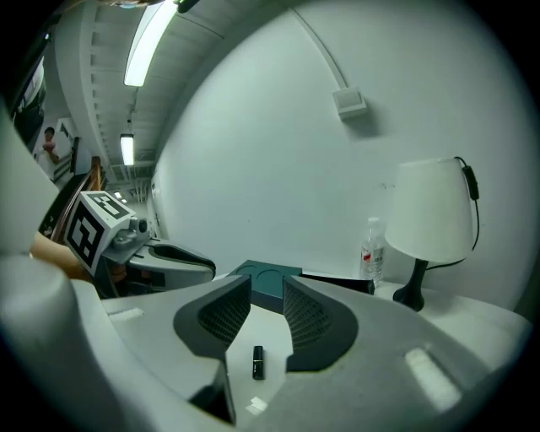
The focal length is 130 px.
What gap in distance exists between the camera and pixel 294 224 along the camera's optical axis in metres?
0.49

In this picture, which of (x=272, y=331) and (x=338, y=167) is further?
(x=338, y=167)

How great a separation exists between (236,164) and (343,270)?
677mm

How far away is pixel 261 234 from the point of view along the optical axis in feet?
2.01

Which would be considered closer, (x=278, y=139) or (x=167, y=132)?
(x=278, y=139)

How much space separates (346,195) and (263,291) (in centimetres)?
38.1

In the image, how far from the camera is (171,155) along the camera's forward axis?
1328mm

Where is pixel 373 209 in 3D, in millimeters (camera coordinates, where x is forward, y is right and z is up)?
(319, 313, 12)

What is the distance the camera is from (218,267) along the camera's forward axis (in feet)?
3.22

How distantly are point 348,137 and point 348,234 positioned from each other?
308mm

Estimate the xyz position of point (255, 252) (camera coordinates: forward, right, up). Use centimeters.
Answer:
(66.2, -7.2, -20.9)

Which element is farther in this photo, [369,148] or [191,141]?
[191,141]

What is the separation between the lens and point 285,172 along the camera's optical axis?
1.555ft

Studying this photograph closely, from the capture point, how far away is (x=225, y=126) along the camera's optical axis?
0.63 metres

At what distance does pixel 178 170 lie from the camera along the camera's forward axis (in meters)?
1.20

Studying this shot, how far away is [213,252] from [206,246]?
11.4cm

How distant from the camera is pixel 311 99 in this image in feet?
1.14
